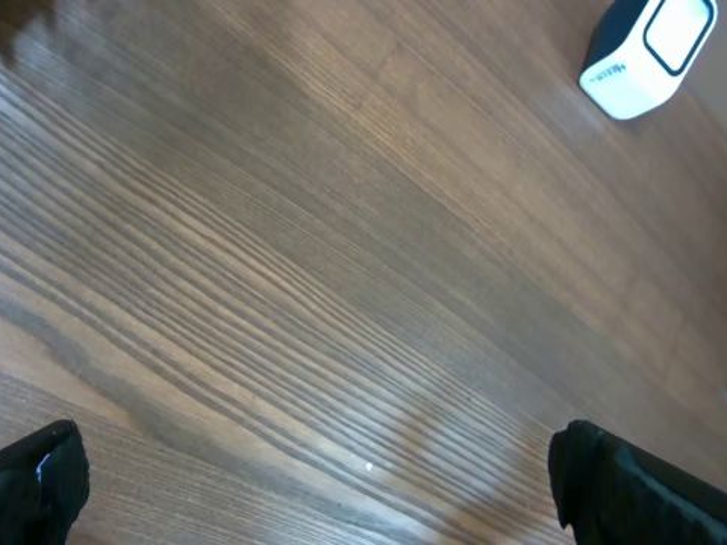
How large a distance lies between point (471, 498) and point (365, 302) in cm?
19.7

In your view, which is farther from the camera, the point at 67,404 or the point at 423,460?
the point at 423,460

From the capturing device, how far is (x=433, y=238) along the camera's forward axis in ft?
1.413

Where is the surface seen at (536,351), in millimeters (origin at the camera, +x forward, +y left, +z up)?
(484, -165, -76)

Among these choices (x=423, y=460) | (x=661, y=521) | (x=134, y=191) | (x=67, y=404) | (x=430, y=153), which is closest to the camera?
(x=661, y=521)

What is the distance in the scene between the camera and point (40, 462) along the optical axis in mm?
75

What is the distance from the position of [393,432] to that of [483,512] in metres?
0.122

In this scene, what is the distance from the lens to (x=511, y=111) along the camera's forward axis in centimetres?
49.7

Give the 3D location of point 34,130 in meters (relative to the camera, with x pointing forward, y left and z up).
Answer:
(0.279, 0.198, 0.085)

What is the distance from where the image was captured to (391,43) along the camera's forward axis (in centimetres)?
42.6

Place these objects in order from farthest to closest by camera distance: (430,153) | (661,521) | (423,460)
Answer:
(430,153)
(423,460)
(661,521)

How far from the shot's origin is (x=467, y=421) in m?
0.431

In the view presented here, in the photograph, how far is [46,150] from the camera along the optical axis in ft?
0.922

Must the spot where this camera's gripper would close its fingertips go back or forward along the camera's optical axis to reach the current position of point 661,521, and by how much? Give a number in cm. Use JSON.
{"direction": "back", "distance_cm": 2.4}

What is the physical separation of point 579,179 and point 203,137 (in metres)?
0.399

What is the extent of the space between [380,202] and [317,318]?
0.111m

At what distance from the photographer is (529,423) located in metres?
0.470

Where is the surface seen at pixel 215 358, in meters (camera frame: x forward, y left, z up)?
(0.324, 0.100, -0.058)

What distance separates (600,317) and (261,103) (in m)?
0.410

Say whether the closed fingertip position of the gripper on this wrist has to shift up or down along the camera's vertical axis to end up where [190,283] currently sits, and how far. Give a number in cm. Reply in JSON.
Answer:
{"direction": "up", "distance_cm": 2.6}

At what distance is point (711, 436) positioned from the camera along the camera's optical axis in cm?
63.0

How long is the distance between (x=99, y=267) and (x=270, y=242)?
0.376ft

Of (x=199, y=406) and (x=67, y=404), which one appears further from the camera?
(x=199, y=406)

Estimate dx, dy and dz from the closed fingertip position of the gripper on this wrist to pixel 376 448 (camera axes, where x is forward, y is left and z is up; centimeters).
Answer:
(28.8, -1.8, -10.3)

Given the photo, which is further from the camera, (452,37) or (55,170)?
(452,37)

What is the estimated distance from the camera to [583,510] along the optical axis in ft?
0.295

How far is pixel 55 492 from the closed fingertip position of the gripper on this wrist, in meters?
0.047
